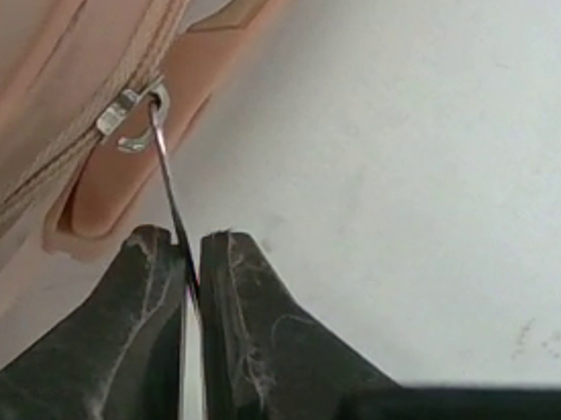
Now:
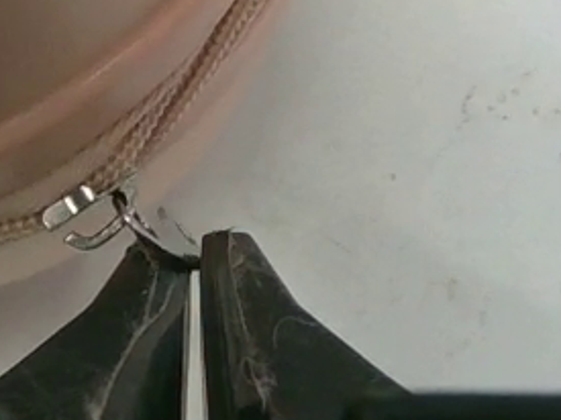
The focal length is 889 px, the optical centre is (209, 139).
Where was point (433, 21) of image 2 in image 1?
[502, 247]
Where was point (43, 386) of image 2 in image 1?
on the gripper
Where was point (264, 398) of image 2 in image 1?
on the gripper
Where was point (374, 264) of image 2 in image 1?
out of view
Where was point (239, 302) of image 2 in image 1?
on the gripper
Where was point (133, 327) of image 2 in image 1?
on the gripper
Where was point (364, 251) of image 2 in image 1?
out of view
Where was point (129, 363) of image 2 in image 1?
on the gripper
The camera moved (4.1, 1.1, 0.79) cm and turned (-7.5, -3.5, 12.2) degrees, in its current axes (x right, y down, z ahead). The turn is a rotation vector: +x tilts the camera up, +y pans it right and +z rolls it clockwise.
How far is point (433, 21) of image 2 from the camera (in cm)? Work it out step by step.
Match in image 1: (502, 247)
Lens distortion: small
With the camera's turn undone = (502, 247) rotated by (7.5, 3.5, -12.2) degrees = (567, 61)
Parallax in x = 567 - 433 = 134 px
Pixels from centre = 567 - 209 = 358 px
Depth = (focal length * move right - pixels from centre * move ahead) / parallax = (889 * 4.1 - 358 * 0.79) / 134 = (3644.9 - 282.82) / 134 = 3362.08 / 134 = 25.1 cm
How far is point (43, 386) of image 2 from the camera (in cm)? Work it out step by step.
Match in image 1: it moves with the camera, so can't triangulate
Depth by eye ≈ 8.1 cm
